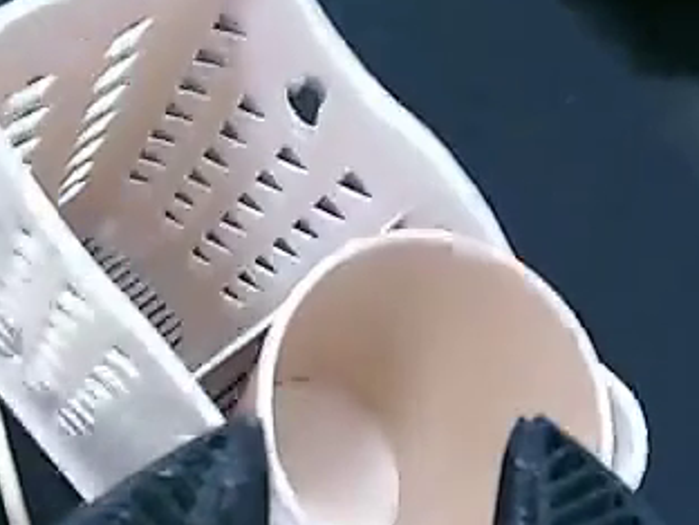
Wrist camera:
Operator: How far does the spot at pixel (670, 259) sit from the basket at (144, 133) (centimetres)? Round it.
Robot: 23
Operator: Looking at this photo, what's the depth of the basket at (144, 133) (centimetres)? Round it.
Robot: 31
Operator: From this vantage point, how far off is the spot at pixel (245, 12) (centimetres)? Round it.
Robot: 25
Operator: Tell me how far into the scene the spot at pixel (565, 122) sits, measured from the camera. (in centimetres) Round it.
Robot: 43
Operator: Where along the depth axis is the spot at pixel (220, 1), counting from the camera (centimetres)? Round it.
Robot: 25
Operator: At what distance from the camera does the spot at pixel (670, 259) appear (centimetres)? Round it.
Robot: 43
